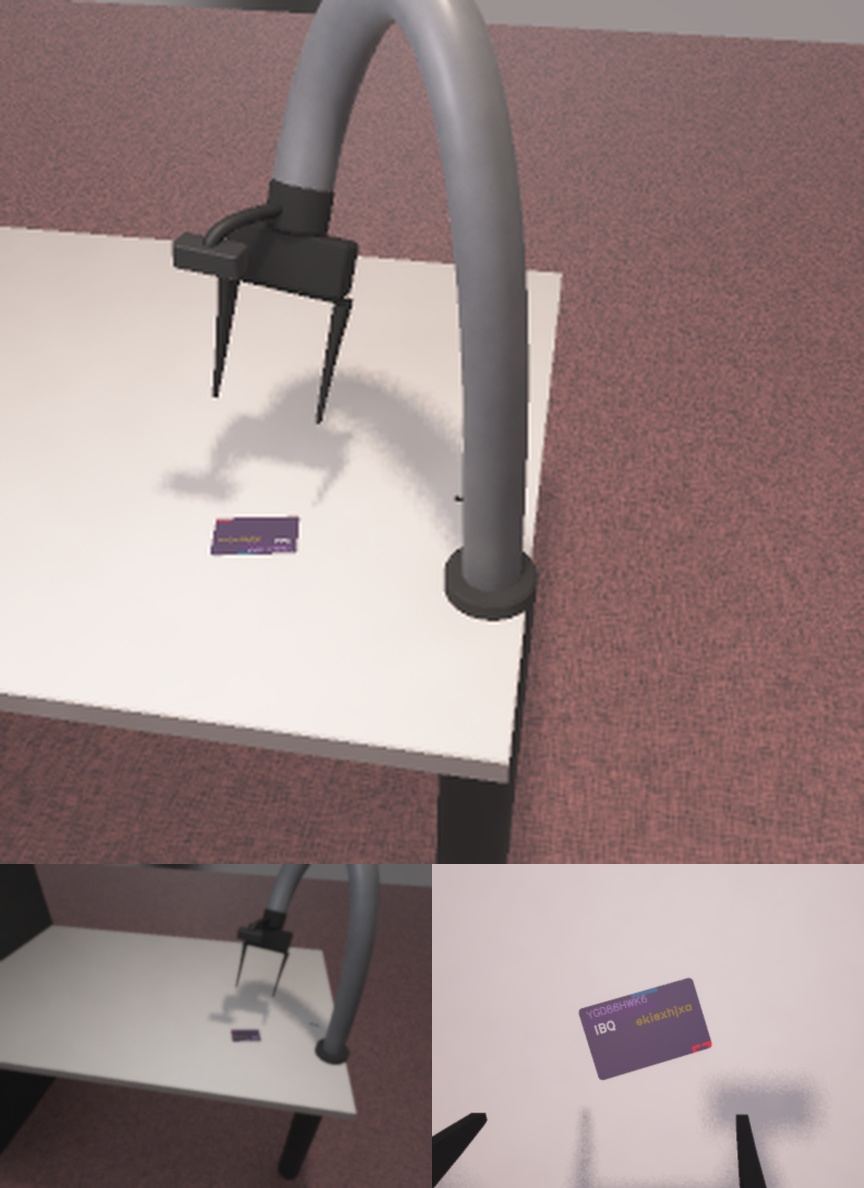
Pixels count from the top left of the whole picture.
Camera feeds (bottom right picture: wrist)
the spot at (x=468, y=961) z distance from camera: 30.2 cm
camera depth of the card seen at (x=645, y=1029): 28.8 cm
range to the spot at (x=432, y=946): 30.4 cm
depth of the spot at (x=564, y=1180): 28.4 cm
the spot at (x=722, y=1098) camera distance: 28.1 cm
the spot at (x=432, y=1074) camera range: 29.7 cm
distance between the card seen at (x=645, y=1029) and the spot at (x=628, y=1105): 5.7 cm
